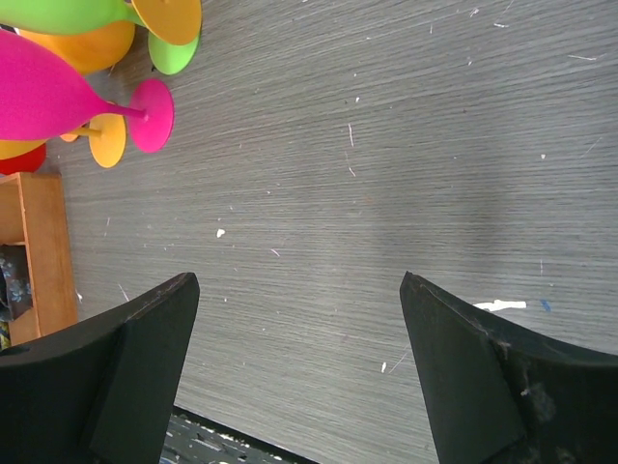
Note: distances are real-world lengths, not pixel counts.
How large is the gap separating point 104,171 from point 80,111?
147 mm

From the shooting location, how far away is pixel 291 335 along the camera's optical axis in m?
0.32

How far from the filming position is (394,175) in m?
0.26

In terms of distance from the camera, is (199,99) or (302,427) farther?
(199,99)

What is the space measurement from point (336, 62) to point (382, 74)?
39mm

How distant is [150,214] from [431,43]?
0.31m

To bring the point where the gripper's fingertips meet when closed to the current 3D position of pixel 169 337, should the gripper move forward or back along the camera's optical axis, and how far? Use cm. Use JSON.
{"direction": "back", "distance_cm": 3.1}

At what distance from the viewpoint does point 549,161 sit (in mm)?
212

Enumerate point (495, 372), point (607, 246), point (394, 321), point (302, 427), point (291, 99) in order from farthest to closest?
point (302, 427) > point (291, 99) > point (394, 321) > point (607, 246) > point (495, 372)

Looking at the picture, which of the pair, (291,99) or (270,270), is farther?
(270,270)

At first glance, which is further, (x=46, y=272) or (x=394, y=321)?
(x=46, y=272)

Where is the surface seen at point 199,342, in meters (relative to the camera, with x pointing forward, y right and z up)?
(0.381, -0.105, -0.107)

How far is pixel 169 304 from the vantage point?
0.12 metres

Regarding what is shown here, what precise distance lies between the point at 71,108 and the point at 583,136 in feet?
1.17

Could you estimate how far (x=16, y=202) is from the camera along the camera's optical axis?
0.53 metres

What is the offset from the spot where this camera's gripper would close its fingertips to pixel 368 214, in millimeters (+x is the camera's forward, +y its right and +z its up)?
(124, 49, 34)

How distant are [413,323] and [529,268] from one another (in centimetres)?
12.9

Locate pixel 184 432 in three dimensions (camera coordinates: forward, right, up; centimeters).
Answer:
(40.5, -12.8, -21.1)

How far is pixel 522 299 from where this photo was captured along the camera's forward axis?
0.22 m

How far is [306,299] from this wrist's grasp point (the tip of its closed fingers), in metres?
0.16

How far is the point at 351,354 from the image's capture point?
0.950ft

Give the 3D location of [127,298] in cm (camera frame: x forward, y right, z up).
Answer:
(44.3, -20.7, -7.3)

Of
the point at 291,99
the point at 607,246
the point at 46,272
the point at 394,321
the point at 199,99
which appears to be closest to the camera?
the point at 607,246

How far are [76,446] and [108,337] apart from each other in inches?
0.84

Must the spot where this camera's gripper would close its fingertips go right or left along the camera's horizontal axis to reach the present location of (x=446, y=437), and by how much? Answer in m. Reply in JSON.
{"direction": "right", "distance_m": 0.042}

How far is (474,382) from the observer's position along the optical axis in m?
0.09

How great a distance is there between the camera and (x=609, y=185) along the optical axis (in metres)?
0.20
